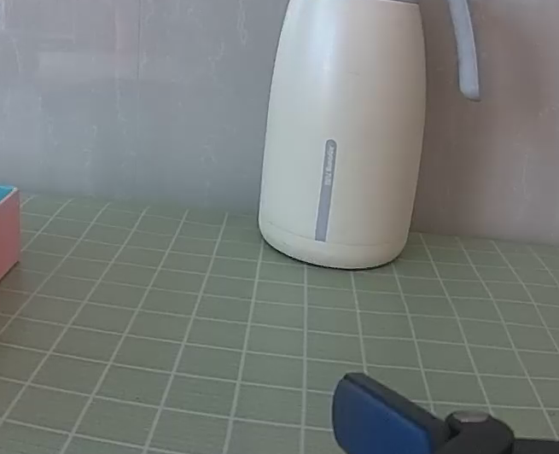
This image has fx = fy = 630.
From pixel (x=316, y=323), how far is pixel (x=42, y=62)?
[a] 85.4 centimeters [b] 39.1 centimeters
b
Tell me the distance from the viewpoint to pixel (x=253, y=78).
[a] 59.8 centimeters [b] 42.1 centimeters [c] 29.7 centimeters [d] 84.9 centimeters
a
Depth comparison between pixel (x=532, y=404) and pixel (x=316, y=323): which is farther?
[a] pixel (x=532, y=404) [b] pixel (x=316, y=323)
b
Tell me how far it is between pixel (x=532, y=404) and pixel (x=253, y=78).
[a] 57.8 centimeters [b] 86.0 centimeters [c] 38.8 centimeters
c
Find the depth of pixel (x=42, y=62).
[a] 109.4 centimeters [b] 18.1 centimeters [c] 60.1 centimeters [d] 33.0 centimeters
c
